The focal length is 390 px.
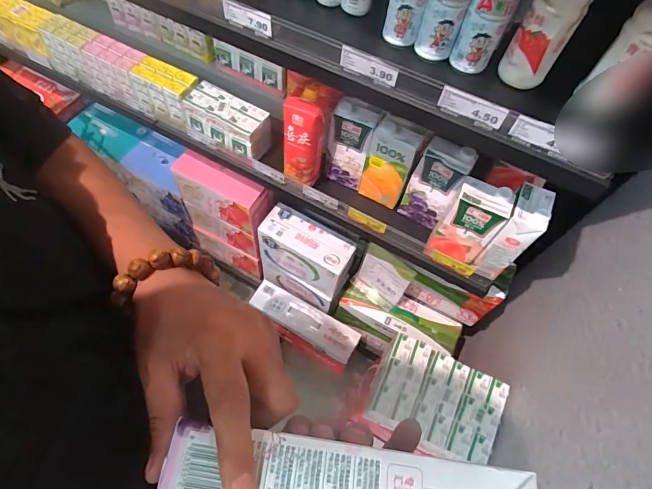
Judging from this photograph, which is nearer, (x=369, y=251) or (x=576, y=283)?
(x=576, y=283)

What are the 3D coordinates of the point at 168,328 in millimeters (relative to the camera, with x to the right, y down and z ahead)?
(-96, 52, 232)

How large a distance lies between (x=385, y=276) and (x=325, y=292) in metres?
0.197

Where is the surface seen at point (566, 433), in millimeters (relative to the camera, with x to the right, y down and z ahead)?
(366, 291, 612)

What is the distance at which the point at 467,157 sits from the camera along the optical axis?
28.96 inches

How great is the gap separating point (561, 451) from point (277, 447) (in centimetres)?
58.3

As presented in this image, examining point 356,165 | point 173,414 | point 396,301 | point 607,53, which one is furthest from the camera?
point 396,301

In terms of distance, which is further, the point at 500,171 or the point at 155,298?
the point at 500,171

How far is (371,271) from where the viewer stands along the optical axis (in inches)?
43.83

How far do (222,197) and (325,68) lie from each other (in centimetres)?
53.4

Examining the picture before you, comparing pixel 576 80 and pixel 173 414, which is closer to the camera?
pixel 173 414

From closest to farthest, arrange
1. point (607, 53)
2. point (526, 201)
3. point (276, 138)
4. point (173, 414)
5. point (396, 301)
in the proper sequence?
1. point (173, 414)
2. point (607, 53)
3. point (526, 201)
4. point (276, 138)
5. point (396, 301)

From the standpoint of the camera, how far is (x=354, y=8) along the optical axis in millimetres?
661

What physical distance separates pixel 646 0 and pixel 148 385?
64.7cm

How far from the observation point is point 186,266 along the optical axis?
0.291 m

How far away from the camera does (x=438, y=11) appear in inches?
21.96

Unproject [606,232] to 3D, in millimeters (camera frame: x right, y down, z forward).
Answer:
(563, -22, 824)

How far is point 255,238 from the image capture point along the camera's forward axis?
3.672 ft

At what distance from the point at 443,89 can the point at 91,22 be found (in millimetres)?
980

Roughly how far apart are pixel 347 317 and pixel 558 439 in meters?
0.665

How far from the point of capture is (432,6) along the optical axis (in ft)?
1.835

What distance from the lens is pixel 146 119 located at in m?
0.987

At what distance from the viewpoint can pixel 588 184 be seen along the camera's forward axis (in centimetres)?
54.0
